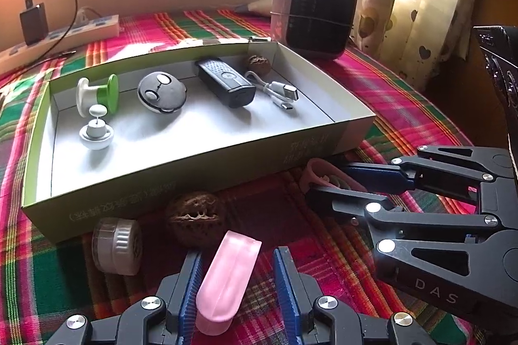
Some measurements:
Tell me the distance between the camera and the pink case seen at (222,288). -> 9.8 centimeters
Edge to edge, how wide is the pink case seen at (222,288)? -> 1.7 centimeters
